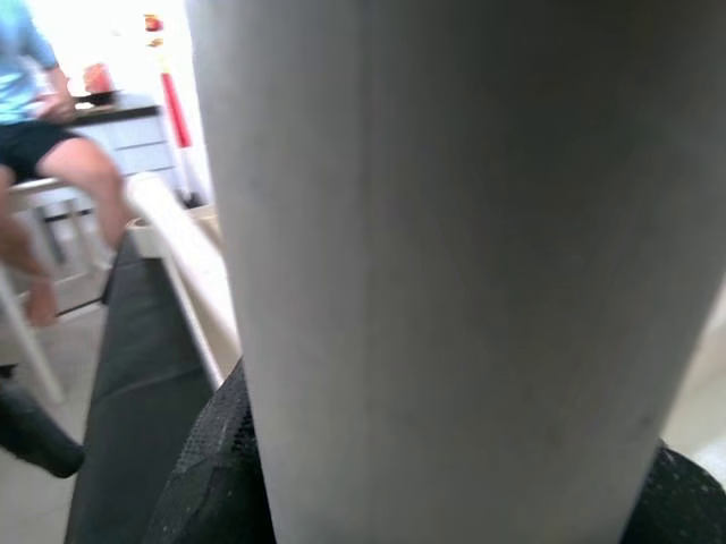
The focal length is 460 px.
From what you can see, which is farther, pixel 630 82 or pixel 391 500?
pixel 391 500

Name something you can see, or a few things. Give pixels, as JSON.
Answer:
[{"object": "seated person", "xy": [45, 149]}]

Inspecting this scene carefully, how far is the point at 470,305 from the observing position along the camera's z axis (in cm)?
4.5

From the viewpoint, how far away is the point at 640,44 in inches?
1.42

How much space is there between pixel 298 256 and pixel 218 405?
1.35 inches

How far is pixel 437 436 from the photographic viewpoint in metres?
0.052

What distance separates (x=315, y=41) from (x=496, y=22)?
0.048ft

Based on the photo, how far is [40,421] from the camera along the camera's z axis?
0.187 metres

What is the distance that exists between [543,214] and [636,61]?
0.014 m

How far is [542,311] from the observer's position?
44 mm

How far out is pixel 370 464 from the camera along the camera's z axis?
0.055 metres

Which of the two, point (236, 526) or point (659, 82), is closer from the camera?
point (659, 82)

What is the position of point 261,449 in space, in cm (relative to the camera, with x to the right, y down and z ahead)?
(-1.3, 2.4, 6.1)

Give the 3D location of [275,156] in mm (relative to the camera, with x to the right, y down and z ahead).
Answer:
(-8, -11, 45)

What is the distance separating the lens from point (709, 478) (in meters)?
0.063

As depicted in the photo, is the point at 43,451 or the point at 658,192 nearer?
the point at 658,192

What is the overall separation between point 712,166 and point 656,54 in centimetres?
1.2

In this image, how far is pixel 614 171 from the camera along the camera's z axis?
0.040 metres
